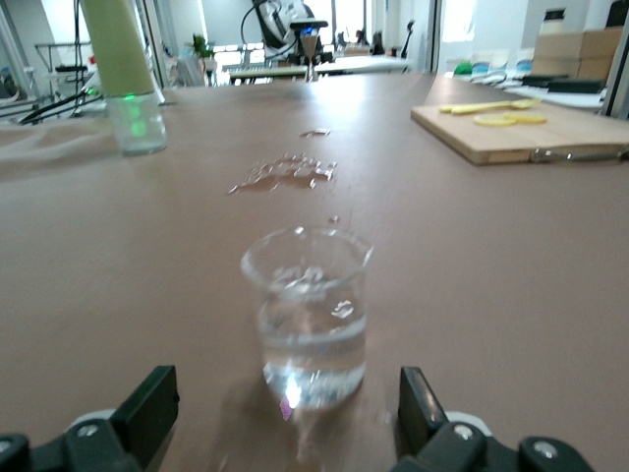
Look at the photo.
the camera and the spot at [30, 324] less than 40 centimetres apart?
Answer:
yes
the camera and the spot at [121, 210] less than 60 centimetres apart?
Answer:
yes
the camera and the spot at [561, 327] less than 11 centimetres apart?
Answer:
no
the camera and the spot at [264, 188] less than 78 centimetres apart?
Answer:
yes
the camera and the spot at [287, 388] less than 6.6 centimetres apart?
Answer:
no
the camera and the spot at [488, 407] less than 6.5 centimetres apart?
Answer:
no
